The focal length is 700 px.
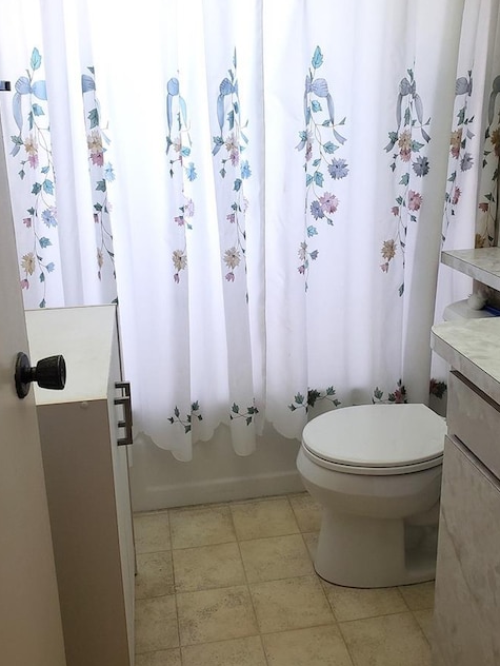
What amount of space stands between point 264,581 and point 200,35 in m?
1.65

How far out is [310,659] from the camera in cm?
184

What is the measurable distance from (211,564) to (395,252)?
3.83 feet

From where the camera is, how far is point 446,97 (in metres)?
2.16

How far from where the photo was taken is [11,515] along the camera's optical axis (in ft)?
2.87

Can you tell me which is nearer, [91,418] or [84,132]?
[91,418]

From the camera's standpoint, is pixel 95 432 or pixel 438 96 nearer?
pixel 95 432

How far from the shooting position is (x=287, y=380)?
7.78 feet

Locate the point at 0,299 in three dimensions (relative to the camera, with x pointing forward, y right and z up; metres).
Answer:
(0.88, -0.31, 0.04)

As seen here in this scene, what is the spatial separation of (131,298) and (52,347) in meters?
0.76

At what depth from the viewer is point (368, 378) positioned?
244 centimetres

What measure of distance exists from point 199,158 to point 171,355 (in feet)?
2.07

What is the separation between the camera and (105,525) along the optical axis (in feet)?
4.33

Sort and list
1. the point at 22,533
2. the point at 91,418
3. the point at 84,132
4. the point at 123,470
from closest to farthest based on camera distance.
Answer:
the point at 22,533 → the point at 91,418 → the point at 123,470 → the point at 84,132

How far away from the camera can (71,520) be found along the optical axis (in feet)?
4.27

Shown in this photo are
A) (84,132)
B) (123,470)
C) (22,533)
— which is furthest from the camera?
(84,132)

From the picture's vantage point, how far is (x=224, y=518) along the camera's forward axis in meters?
2.46

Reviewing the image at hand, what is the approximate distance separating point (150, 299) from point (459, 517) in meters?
1.18

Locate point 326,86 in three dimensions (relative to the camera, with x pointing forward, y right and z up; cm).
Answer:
(213, 24, 76)

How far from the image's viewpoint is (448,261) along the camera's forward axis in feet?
7.35

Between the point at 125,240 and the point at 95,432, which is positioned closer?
the point at 95,432

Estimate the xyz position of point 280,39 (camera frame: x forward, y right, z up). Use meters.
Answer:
(2.06, 0.09, 0.88)

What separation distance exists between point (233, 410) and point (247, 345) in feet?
0.79
